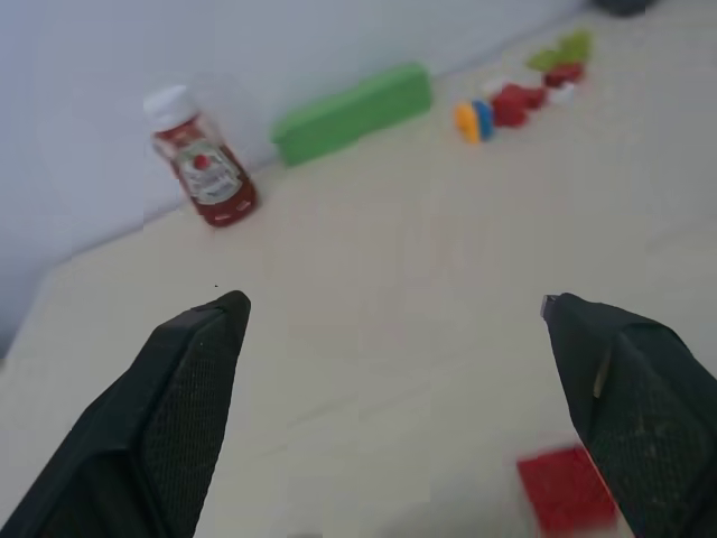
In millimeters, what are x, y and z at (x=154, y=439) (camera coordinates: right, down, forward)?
(-28, 23, 60)

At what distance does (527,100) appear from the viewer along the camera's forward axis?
1.480 feet

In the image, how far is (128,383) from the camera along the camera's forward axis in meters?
0.06

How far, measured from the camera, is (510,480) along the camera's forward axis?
20.9 cm

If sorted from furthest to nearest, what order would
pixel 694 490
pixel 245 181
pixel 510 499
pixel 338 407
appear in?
1. pixel 245 181
2. pixel 338 407
3. pixel 510 499
4. pixel 694 490

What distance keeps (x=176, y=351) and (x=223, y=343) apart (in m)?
0.02

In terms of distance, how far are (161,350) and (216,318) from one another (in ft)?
0.05

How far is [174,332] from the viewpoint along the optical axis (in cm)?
7.6

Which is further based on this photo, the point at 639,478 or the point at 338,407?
the point at 338,407

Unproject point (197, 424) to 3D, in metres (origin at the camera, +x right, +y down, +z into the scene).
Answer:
(-0.027, 0.026, 0.073)

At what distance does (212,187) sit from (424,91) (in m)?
0.28

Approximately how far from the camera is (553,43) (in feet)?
1.74

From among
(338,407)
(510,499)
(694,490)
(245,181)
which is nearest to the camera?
(694,490)

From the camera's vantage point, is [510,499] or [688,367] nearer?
[688,367]

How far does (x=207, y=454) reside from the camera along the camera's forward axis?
77 mm

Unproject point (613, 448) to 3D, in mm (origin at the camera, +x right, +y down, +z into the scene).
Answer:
(43, 30, 74)

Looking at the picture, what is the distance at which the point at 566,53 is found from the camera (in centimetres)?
49.5

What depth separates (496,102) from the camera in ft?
1.46

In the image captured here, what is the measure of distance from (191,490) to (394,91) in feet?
1.74

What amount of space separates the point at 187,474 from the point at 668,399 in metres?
0.07

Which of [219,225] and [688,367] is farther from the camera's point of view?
[219,225]

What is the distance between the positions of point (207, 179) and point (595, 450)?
48.1cm

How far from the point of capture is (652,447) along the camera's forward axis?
6.5cm
